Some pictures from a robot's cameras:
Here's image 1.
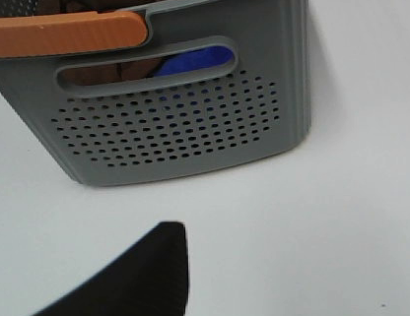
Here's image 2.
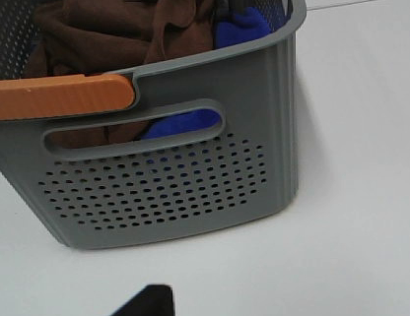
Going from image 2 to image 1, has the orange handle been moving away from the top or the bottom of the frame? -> the bottom
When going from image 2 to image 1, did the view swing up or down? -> down
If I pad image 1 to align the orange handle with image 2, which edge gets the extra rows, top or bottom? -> top
